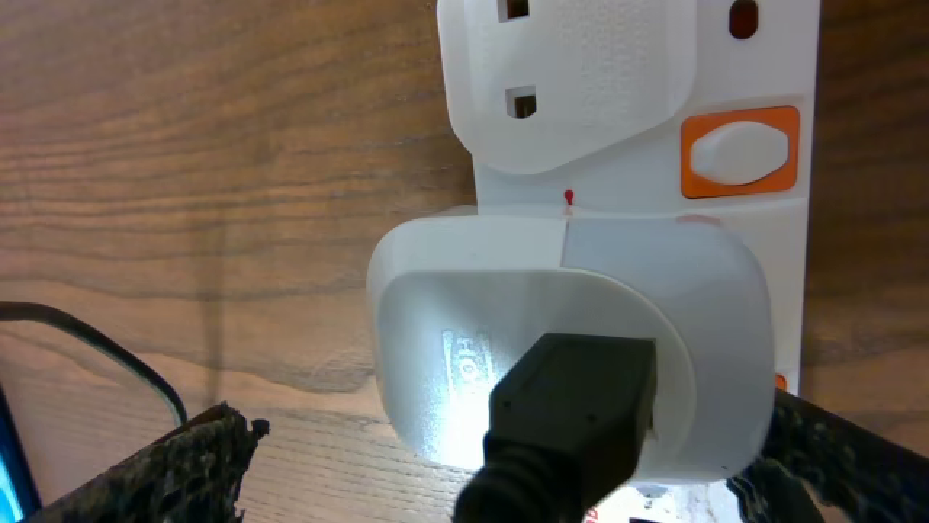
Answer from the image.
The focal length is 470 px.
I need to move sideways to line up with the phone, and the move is two hundred sixty-one millimetres to the left.
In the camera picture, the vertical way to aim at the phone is down.
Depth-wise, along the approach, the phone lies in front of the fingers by one hundred twenty-one millimetres.
